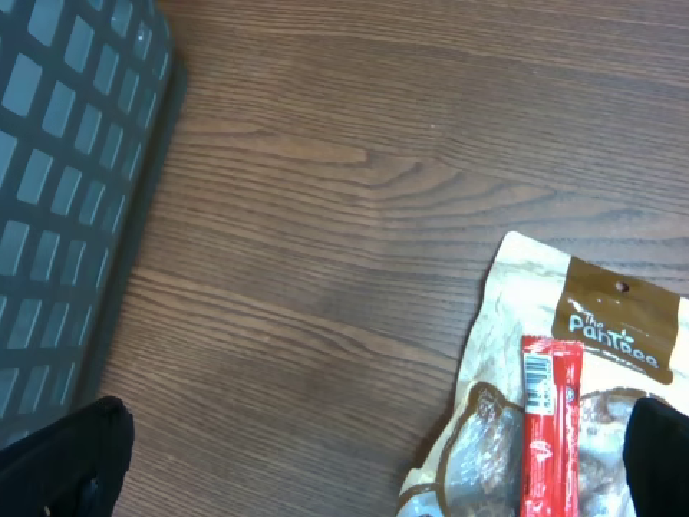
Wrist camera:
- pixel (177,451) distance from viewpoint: 13 inches
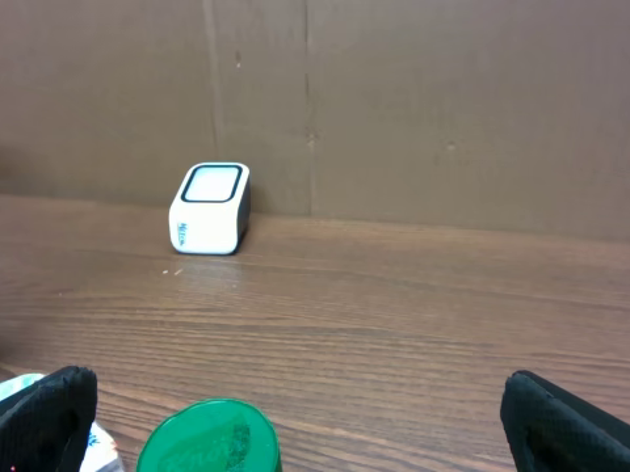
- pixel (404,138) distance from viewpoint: 23 inches
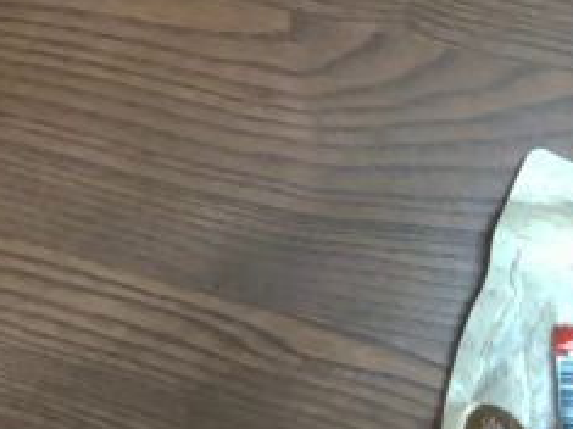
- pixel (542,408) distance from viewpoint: 11 inches
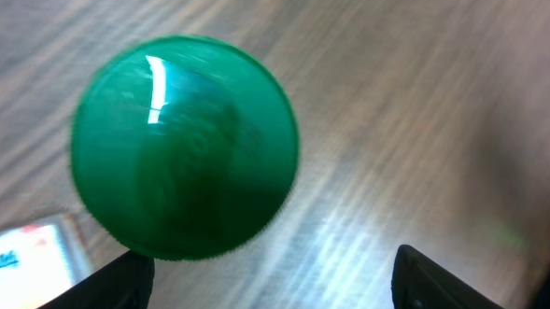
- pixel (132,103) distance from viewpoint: 3 inches
